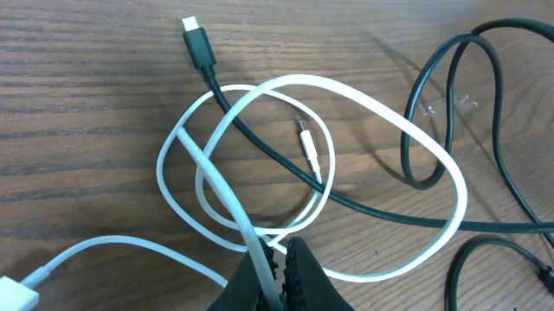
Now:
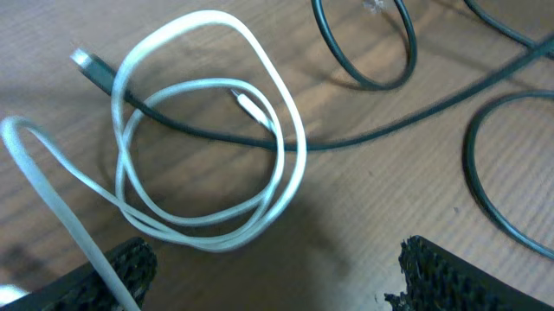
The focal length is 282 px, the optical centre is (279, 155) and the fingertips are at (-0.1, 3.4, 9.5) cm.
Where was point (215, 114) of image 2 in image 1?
[272, 134]
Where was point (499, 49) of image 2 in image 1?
[501, 197]
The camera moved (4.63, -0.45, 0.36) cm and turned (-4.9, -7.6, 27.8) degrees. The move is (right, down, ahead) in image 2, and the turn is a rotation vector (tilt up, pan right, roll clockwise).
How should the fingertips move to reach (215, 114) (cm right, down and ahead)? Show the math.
Match in image 1: (272, 134)
Lens distortion: small
Corrected for the turn = (272, 134) rotated by (4.9, 7.6, -27.8) degrees = (293, 107)
Disparity in x = 293 - 215 = 78 px
Pixels from centre = 293 - 279 = 14 px
Depth = (focal length · move right - pixels from centre · move ahead) / disparity = (282 · 4.63 - 14 · 0.36) / 78 = (1305.66 - 5.04) / 78 = 1300.62 / 78 = 16.7 cm
Right of the camera = (x - centre x) · depth / focal length = (215 - 279) · 16.7 / 282 = -3.8 cm
Down from the camera = (y - centre y) · depth / focal length = (114 - 155) · 16.7 / 282 = -2.4 cm
From the fingertips = (right, down, depth) - fingertips = (-3.8, -2.4, 16.7) - (-0.1, 3.4, 9.5) = (-3.7, -5.8, 7.2) cm
Between the fingers? no
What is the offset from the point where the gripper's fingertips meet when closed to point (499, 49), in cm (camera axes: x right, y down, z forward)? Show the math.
Match in image 1: (501, 197)
Lens distortion: small
Corrected for the turn = (501, 197) rotated by (4.9, 7.6, -27.8) degrees = (557, 45)
Disparity in x = 557 - 499 = 58 px
Pixels from centre = 557 - 279 = 278 px
Depth = (focal length · move right - pixels from centre · move ahead) / disparity = (282 · 4.63 - 278 · 0.36) / 58 = (1305.66 - 100.08) / 58 = 1205.58 / 58 = 20.8 cm
Right of the camera ≈ 16.4 cm
Down from the camera ≈ -8.0 cm
From the fingertips = (right, down, depth) - fingertips = (16.4, -8.0, 20.8) - (-0.1, 3.4, 9.5) = (16.5, -11.4, 11.3) cm
Between the fingers? no
